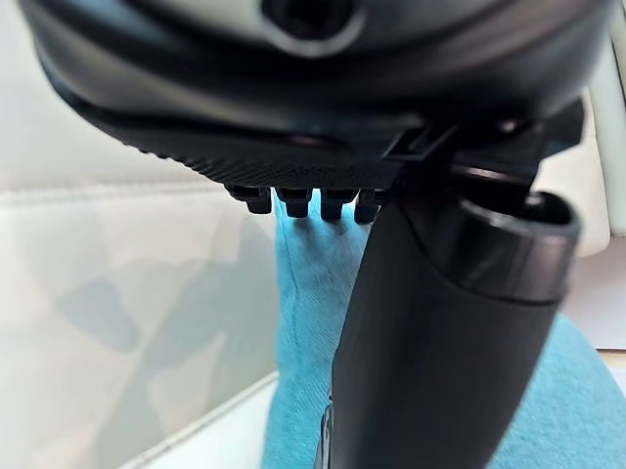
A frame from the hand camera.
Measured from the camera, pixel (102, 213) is 8 inches away.
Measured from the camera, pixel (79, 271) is 7 inches away.
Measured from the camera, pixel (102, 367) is 7 inches away.
